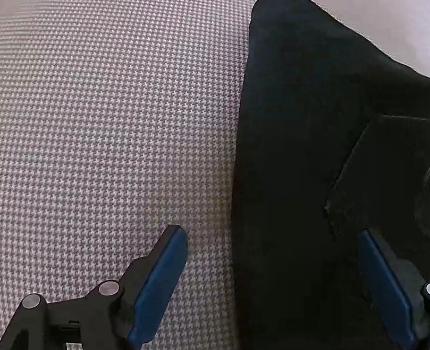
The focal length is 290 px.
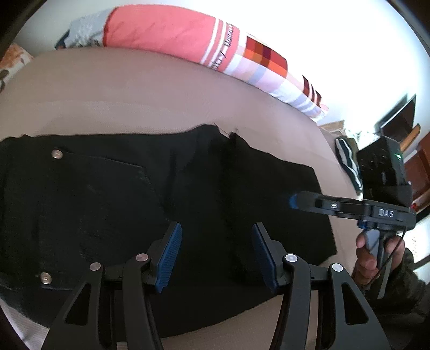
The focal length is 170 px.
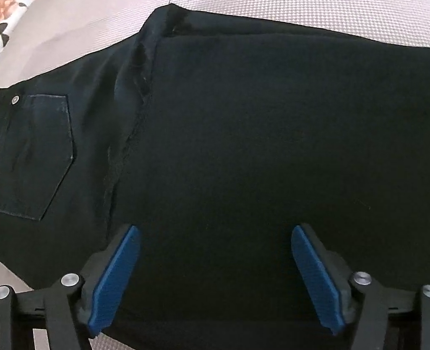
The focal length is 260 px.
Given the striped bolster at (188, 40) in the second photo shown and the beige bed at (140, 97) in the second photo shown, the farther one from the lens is the striped bolster.
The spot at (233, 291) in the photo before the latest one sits 154 mm from the camera.
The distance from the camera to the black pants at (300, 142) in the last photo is 132 mm.
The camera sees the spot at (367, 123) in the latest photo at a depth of 123 mm.
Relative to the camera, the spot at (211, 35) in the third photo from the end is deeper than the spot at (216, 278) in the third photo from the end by 38 mm.
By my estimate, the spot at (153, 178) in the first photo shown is 133 mm from the camera.
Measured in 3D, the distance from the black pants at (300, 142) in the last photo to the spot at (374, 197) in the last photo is 50 mm.
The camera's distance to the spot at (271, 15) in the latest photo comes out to 169 mm.
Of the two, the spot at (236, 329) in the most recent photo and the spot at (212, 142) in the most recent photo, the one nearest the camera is the spot at (236, 329) in the most recent photo.
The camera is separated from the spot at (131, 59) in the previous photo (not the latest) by 276 mm.
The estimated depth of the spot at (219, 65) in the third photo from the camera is 160 mm.
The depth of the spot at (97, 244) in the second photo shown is 116 mm.
